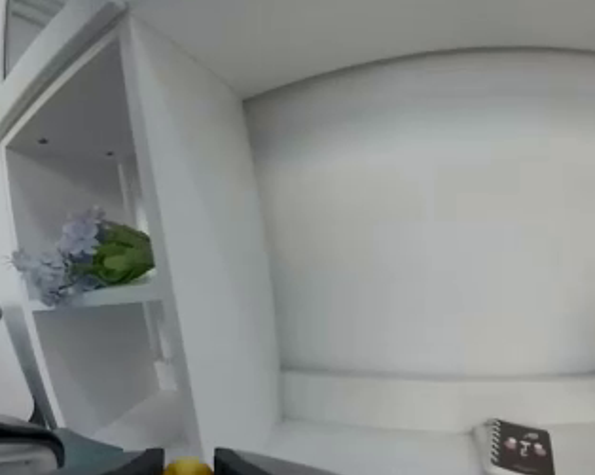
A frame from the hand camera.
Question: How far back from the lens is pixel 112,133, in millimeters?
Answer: Approx. 376 millimeters.

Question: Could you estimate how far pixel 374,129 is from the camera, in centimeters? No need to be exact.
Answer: Approx. 41 centimeters.

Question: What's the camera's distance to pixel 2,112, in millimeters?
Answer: Approx. 242 millimeters.

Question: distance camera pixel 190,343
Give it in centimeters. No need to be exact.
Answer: Approx. 21 centimeters.

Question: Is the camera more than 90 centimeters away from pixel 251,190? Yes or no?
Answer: No.

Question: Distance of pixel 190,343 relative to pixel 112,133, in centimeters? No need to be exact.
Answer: Approx. 36 centimeters.

